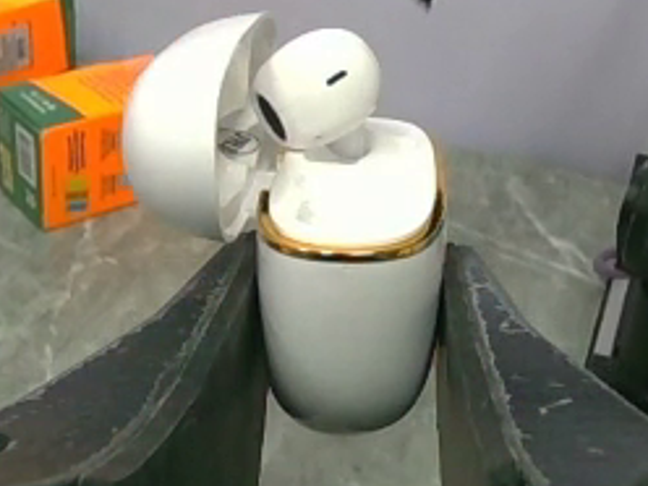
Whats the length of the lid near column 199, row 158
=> Around 0.028 metres, longest side.
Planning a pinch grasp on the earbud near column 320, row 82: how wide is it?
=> 0.017 metres or so.
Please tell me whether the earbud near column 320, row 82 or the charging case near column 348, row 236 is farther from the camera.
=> The earbud.
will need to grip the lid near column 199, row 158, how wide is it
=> About 0.018 metres.
